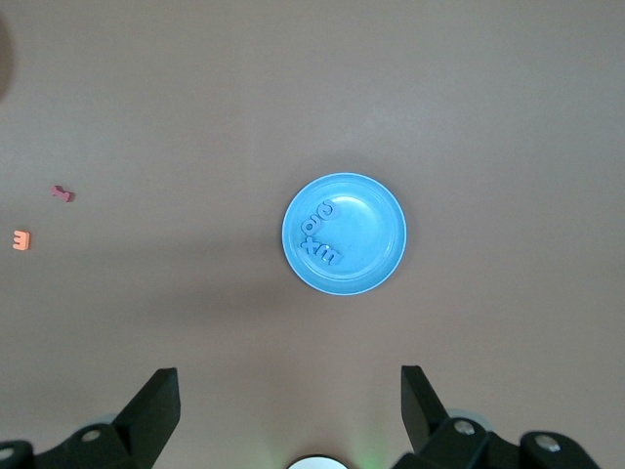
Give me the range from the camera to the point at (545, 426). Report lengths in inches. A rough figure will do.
26 inches
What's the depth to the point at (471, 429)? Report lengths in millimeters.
101 millimeters
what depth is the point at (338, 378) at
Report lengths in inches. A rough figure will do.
26 inches
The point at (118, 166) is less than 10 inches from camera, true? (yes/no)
No
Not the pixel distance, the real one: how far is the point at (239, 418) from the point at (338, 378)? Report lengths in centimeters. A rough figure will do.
20 centimeters
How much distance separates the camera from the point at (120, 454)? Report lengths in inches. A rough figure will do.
4 inches
